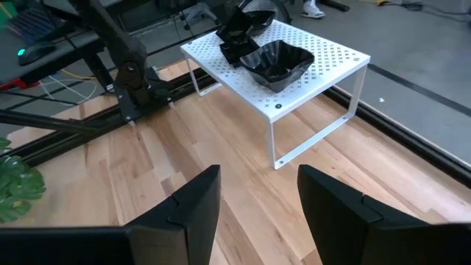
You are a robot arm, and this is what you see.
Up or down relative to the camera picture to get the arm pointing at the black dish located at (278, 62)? up
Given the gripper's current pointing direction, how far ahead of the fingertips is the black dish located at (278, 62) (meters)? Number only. 0.324
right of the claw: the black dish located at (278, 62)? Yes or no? yes
